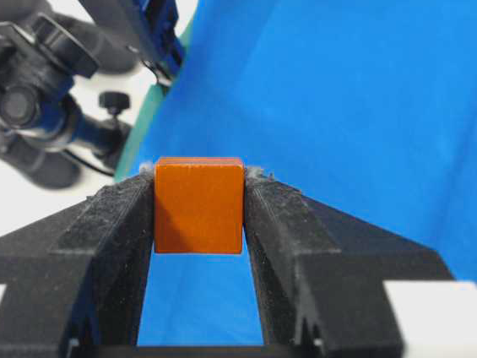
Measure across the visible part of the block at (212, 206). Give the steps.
Actual size ≈ 2.3 cm
Opposite edges: (154, 206), (244, 206)
Apparent size = 244 - 154 = 90 px
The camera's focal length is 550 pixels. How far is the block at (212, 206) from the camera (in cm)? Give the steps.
Distance from the camera = focal length · actual size / apparent size = 550 · 2.3 / 90 = 14.1 cm
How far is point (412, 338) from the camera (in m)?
0.08
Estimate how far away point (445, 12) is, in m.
0.42
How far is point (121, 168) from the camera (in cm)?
40.9
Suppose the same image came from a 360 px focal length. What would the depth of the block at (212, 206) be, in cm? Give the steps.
Distance from the camera = focal length · actual size / apparent size = 360 · 2.3 / 90 = 9.2 cm
